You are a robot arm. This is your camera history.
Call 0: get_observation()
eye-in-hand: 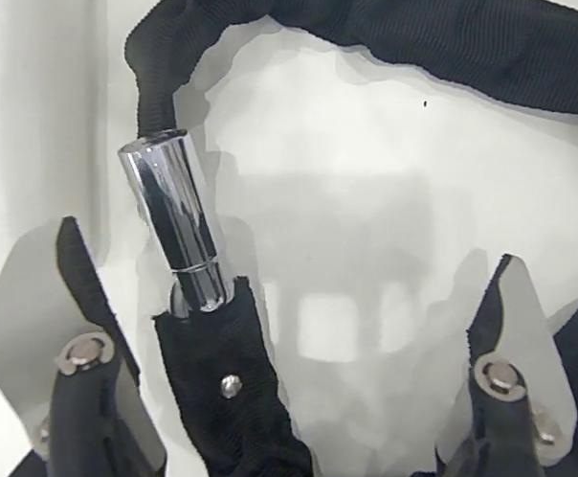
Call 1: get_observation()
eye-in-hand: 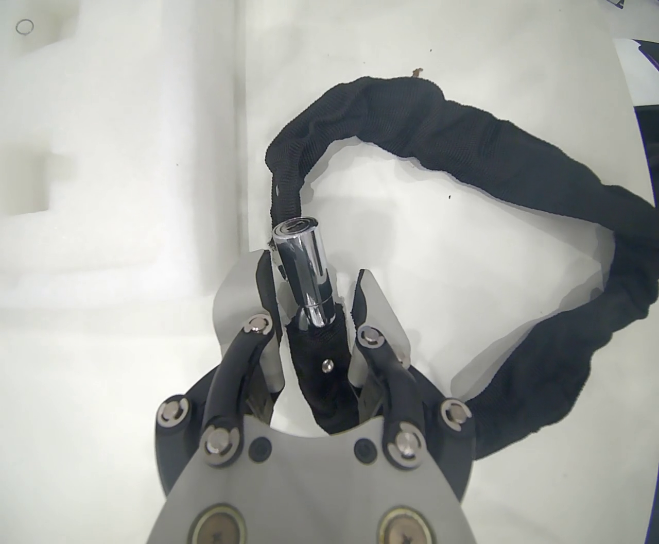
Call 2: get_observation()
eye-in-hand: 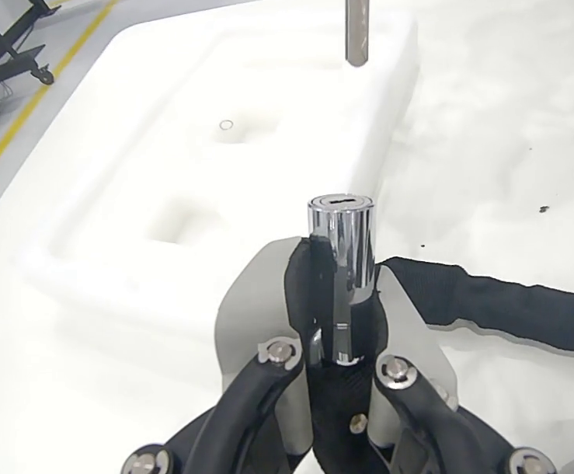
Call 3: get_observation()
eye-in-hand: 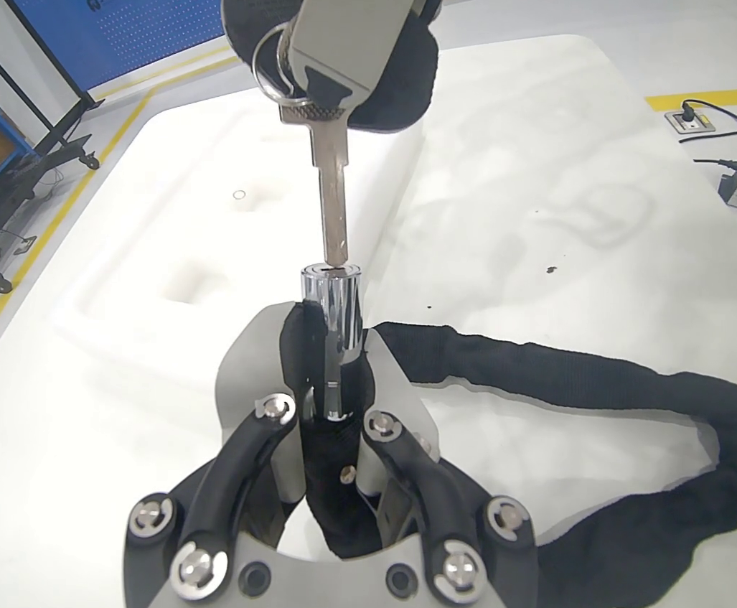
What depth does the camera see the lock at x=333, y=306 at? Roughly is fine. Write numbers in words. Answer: four inches
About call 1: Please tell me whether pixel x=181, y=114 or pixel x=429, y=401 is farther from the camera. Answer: pixel x=181, y=114
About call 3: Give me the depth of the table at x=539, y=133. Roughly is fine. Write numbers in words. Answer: thirteen inches
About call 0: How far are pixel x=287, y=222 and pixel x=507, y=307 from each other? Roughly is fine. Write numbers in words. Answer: three inches
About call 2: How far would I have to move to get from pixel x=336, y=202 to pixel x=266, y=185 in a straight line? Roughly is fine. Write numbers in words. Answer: six inches
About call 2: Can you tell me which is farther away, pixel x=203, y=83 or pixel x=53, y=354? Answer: pixel x=203, y=83
